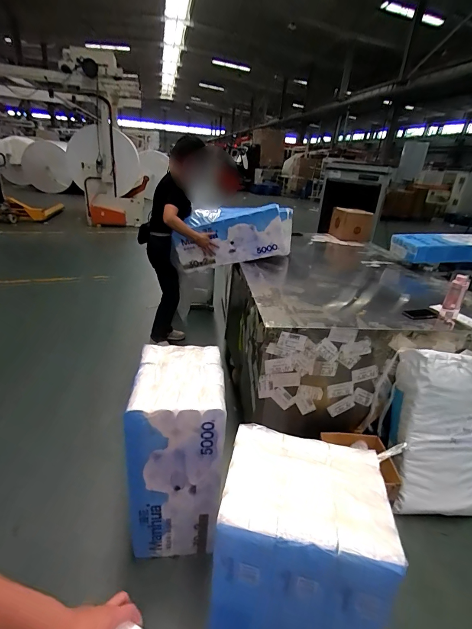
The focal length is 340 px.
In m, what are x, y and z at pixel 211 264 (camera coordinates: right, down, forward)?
(-0.180, -0.368, 2.470)

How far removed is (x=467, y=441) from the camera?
1.595 meters

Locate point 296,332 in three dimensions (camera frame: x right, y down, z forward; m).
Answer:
(0.274, 0.079, 1.514)

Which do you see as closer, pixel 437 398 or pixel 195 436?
pixel 195 436

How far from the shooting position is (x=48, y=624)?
0.428 metres

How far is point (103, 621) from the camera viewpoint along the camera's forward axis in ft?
1.560

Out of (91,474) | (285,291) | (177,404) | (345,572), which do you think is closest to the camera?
(345,572)

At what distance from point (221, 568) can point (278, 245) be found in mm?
1876

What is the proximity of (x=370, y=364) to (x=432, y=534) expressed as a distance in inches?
33.41

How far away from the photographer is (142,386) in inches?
45.33

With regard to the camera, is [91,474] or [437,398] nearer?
[437,398]

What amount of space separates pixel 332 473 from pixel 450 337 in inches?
48.70

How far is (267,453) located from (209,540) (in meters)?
0.685

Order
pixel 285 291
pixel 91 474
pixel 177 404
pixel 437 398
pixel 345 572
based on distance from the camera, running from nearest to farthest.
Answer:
pixel 345 572
pixel 177 404
pixel 437 398
pixel 285 291
pixel 91 474

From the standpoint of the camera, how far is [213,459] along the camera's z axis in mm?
1161

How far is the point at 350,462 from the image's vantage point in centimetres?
88.7

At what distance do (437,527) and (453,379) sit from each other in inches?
28.72

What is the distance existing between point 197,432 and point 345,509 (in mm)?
499

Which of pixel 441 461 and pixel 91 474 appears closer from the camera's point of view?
pixel 441 461

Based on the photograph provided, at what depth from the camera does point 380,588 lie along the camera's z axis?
70.3 cm

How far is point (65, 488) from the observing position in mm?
2122

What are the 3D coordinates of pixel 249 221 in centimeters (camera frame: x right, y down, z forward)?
(9.2, -64.5, 233.3)

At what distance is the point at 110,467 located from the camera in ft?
7.249
